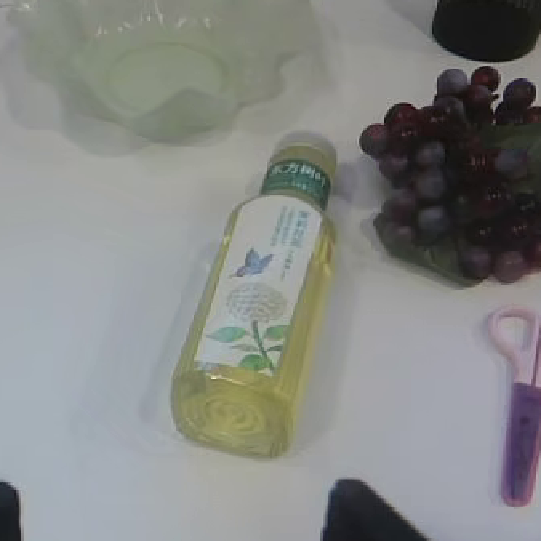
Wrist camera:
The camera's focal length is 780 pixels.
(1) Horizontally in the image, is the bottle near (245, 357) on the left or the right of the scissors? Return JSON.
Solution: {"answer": "left"}
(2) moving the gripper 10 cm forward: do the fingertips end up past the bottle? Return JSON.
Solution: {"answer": false}
